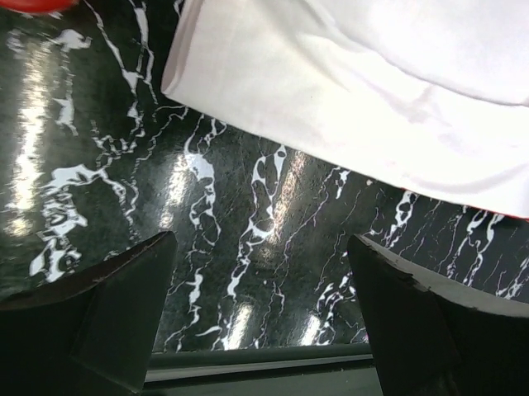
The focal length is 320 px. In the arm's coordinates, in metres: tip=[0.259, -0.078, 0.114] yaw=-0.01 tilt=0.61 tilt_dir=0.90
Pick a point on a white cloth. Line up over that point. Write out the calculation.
White cloth: pixel (300, 73)
Going straight down, the gripper lands at: (207, 177)
Gap right in the image ≈ 0.069 m
Gap up in the image ≈ 0.072 m
Image right, in the arm's axes = (cos(yaw), sin(yaw)) = (cos(-0.01), sin(-0.01)) = (1.000, -0.010)
Image up, in the arm's axes = (-sin(yaw), cos(yaw)) = (0.010, 1.000)
Move = gap right × image right + gap up × image up = 0.069 × (1.000, -0.010) + 0.072 × (0.010, 1.000) = (0.070, 0.071) m
Target = tip + move = (0.259, -0.078) + (0.070, 0.071) = (0.329, -0.007) m
Distance to move = √(0.070² + 0.071²) = 0.100 m
Lined up to begin with (within 0.02 m)? 0.100 ≥ 0.02, so no
